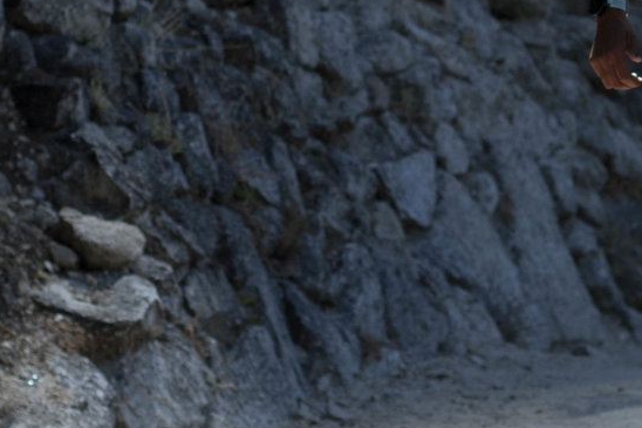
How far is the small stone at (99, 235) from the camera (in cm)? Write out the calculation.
Edge pixels: (54, 231), (142, 253)
Real size: about 27.0 cm
Size in pixels = sqrt((142 - 54)^2 + (253 - 231)^2) = 91 px
Focal length: about 3150 px
Depth = focal length * real size / size in pixels = 3150 * 27.0 / 91 = 934.6 cm
